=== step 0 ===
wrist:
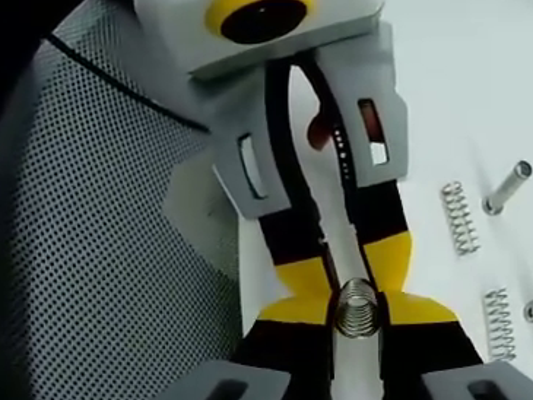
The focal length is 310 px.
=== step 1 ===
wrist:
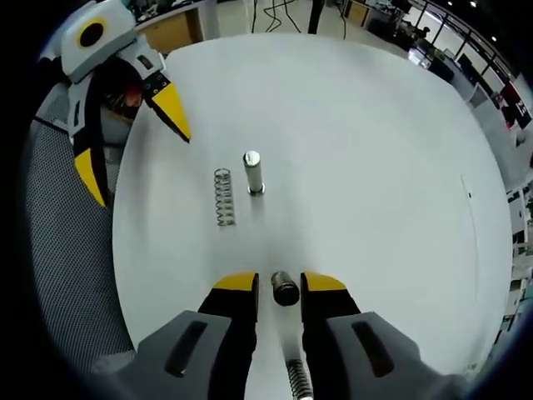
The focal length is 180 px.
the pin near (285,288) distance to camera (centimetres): 9.4
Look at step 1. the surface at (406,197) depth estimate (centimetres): 17.3
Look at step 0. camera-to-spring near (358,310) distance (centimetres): 11.4
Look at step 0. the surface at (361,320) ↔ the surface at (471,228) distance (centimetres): 12.6
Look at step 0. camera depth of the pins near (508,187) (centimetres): 14.7
